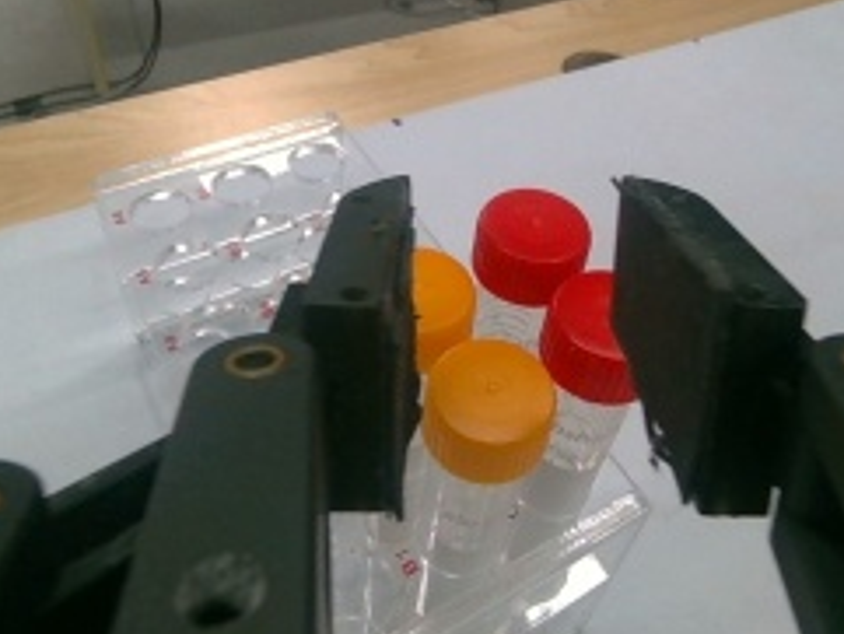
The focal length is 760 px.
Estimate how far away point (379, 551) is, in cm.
14.9
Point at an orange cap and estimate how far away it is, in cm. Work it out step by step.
Location: (492, 394)
Endpoints: (490, 341), (490, 481)
Size in the image = 481 − 341 = 140 px
True size ≈ 2.1 cm
Distance = focal length × true size ÷ size in the image = 760 × 2.1 ÷ 140 = 11.4 cm
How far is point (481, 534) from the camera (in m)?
0.14
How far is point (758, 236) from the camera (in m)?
0.33
